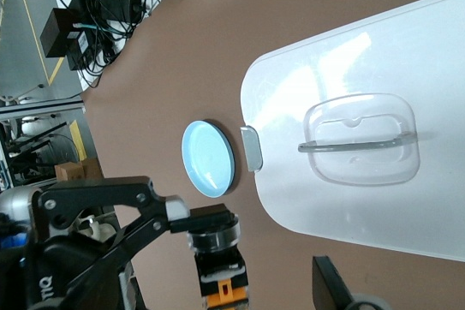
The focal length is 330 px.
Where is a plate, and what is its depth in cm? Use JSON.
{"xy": [206, 152], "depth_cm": 77.1}
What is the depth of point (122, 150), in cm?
114.9
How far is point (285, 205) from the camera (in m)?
0.442
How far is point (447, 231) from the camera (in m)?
0.304
